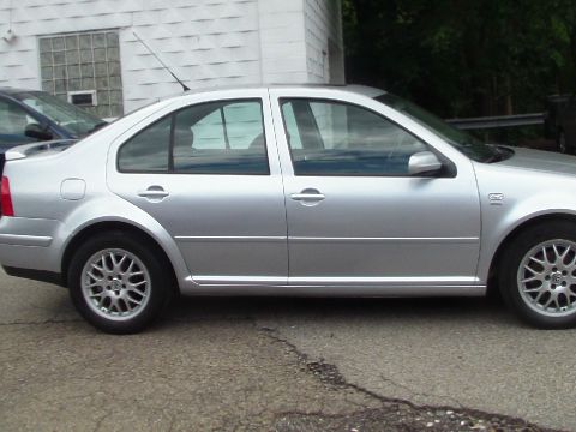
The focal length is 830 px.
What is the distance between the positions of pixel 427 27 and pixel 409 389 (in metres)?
13.4

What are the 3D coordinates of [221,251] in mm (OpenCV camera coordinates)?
(-420, 224, 5255)

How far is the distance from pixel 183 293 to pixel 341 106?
5.21 feet

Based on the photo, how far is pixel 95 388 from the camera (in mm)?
4559

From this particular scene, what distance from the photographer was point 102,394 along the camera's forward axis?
4463 mm

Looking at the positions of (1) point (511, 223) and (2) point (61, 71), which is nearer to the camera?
(1) point (511, 223)

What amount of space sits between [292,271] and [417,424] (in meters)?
1.56

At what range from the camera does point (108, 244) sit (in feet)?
17.5

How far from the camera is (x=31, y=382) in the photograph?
15.4 ft

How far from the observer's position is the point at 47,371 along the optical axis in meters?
4.86

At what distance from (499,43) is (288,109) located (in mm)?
13783

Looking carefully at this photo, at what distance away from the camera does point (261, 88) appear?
5.46 metres

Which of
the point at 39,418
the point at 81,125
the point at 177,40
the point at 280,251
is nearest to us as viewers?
the point at 39,418

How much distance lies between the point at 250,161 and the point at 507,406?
221 cm

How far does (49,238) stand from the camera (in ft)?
17.7

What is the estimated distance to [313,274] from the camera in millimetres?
5213

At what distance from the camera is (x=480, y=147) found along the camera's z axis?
565cm

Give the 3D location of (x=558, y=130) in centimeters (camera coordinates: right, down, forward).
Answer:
(558, -177, 1684)

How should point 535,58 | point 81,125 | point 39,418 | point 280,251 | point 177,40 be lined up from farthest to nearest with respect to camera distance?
point 535,58
point 177,40
point 81,125
point 280,251
point 39,418

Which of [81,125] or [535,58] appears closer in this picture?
[81,125]

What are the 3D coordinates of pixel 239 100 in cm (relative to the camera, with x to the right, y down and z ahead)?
(-32, -76, 543)

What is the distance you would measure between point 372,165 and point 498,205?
81 cm

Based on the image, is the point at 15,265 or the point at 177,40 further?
the point at 177,40
